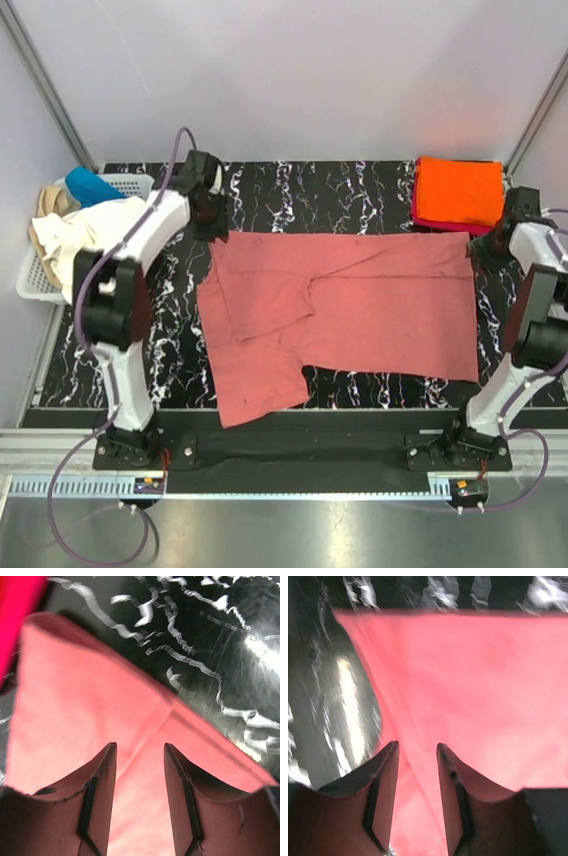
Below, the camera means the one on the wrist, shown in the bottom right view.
**For this image, determine the depth of the surface at (417, 587). (Unit: centimetres) Round it.**
18 cm

**For this image, determine the depth of the cloth seen at (484, 681). (Unit: centimetres) Round it.**
22 cm

**For this image, determine the depth of the surface at (399, 782). (Unit: centimetres) Round it.**
25 cm

**For this image, determine the depth of the surface at (423, 694). (Unit: centimetres) Round it.**
22 cm

**For this image, determine the depth of the surface at (320, 746). (Unit: centimetres) Round it.**
22 cm

**For this image, determine the depth of the surface at (528, 701). (Unit: centimetres) Round it.**
23 cm

**distance from camera to the surface at (508, 676)? (Unit: centimetres) Round it.**
22 cm

**Let me check the distance from the surface at (399, 782) to the cloth seen at (484, 681). (Unit: centimetres) Round it.**
14 cm

